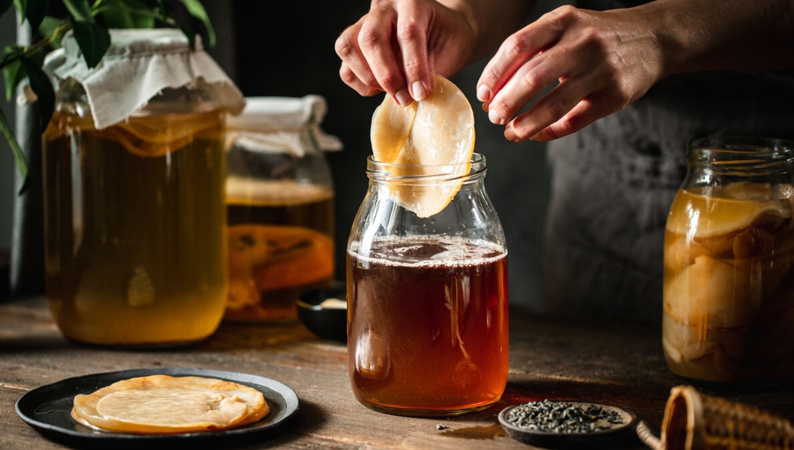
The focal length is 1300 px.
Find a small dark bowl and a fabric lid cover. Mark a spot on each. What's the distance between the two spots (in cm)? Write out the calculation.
Small dark bowl: pixel (324, 315), depth ≈ 127.5 cm
Fabric lid cover: pixel (140, 71), depth ≈ 122.6 cm
Difference across the image ≈ 28.8 cm
Depth difference = 127.5 - 122.6 = 4.9 cm
Straight-line distance = √(difference across the image² + depth difference²) = √(28.8² + 4.9²) = 29.2 cm
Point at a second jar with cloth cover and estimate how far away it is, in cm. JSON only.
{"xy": [138, 192], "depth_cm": 123.6}
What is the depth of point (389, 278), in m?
1.055
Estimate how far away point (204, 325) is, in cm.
128.8
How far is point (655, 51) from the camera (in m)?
1.044
